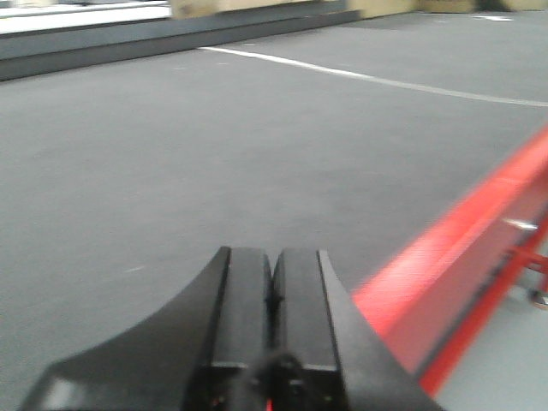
Is the separation between the spot at pixel x=497, y=84 and the camera under 1800 millimeters? Yes or no? Answer: Yes.
What's the distance from my viewpoint to the grey platform at x=171, y=145? Answer: 568 millimeters.
What's the camera depth reading for the spot at pixel x=388, y=36? Answer: 1302 millimeters.
What's the depth to the spot at pixel x=467, y=38? Answer: 1216 millimeters.
Compared with the spot at pixel x=276, y=243, is the spot at pixel x=446, y=29 closer to the camera? Yes or no? Answer: No.
Which is nearer to us in this shot, the spot at pixel x=464, y=151 or the spot at pixel x=280, y=396? Answer: The spot at pixel x=280, y=396.
